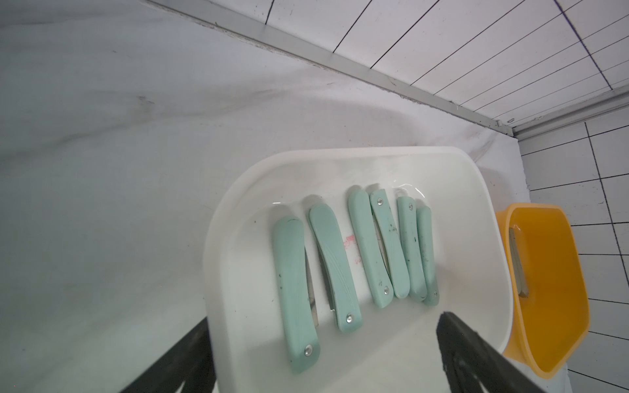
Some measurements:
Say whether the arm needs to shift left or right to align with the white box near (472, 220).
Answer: right
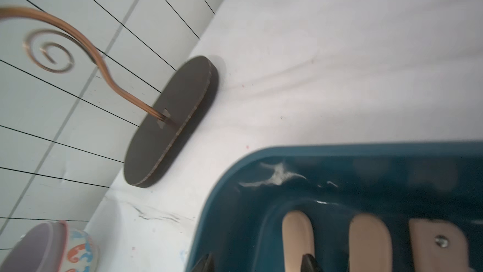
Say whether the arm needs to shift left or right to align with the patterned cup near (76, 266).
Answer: left
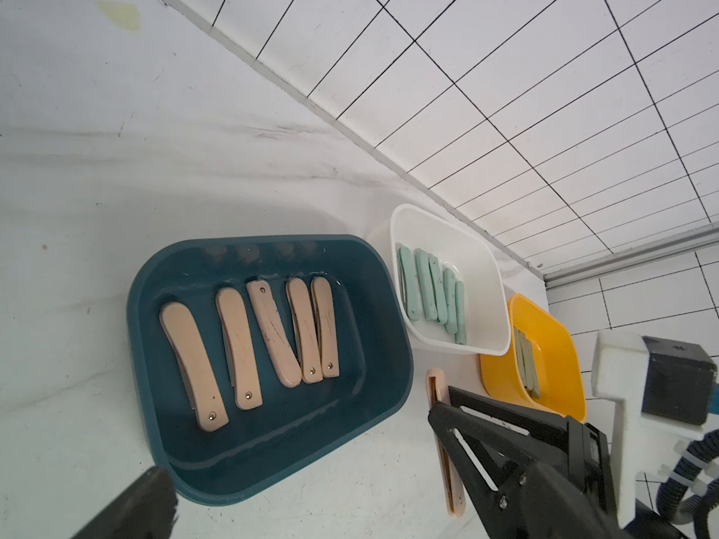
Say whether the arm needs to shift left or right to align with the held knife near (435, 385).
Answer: right
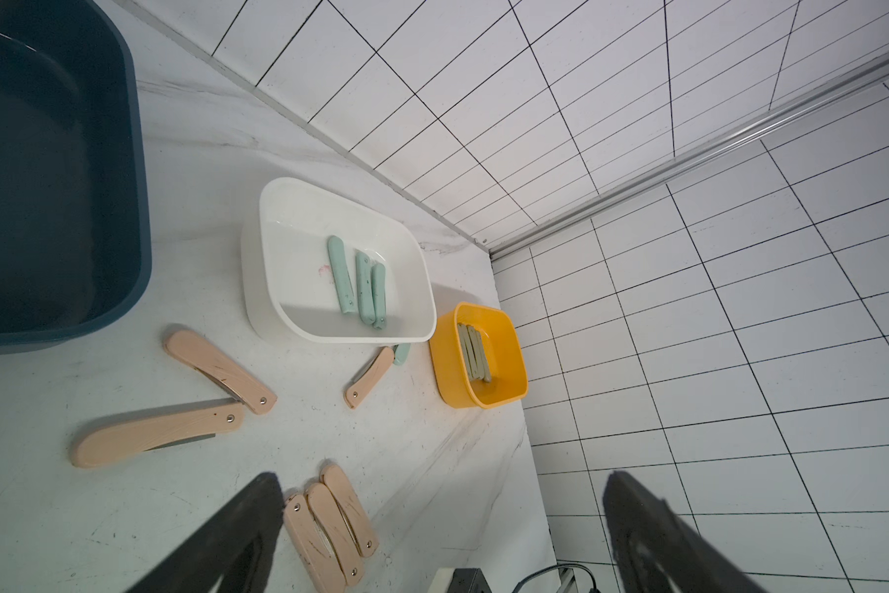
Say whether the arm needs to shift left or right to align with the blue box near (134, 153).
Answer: left
